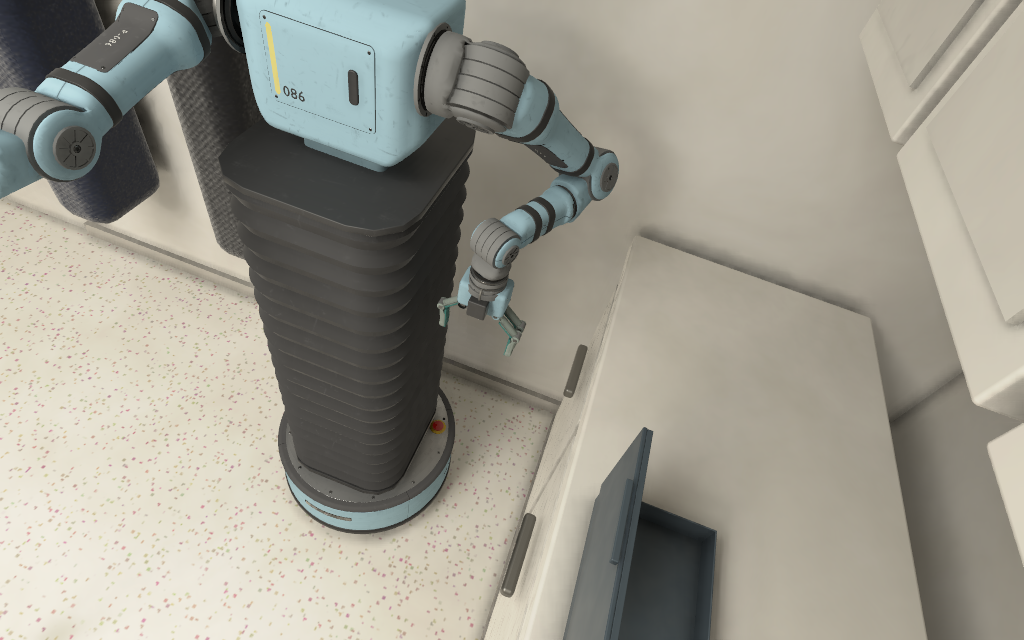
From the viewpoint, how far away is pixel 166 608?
56.32 inches

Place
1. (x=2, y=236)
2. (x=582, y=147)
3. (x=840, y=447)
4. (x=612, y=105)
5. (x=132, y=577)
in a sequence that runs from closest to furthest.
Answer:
1. (x=582, y=147)
2. (x=840, y=447)
3. (x=612, y=105)
4. (x=132, y=577)
5. (x=2, y=236)

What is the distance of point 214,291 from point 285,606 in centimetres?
120.9

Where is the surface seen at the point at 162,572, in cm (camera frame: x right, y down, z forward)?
(-94.8, 68.5, 148.1)

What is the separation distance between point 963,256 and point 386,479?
50.72 inches

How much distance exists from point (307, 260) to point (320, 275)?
0.030m

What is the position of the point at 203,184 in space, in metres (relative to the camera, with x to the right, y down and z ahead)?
(-0.772, -0.339, 1.366)

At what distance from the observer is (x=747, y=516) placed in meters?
0.903

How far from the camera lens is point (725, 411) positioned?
103.5 centimetres

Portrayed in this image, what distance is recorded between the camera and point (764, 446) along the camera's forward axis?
39.35 inches

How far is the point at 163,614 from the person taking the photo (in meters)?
1.421

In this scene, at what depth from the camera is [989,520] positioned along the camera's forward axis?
3.764ft

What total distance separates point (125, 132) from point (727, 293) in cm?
167.0

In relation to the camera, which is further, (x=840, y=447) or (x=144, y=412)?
(x=144, y=412)

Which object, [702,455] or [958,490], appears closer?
[702,455]

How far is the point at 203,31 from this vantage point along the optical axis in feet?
2.346

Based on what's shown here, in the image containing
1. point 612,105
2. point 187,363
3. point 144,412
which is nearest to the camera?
point 612,105

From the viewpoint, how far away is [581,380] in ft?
4.626

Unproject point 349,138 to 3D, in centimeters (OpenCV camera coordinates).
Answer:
(-23.0, -25.7, 77.4)

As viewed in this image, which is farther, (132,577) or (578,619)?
(132,577)

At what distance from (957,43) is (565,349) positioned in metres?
1.309

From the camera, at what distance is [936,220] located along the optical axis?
1.613 ft

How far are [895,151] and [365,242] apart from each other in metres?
1.023
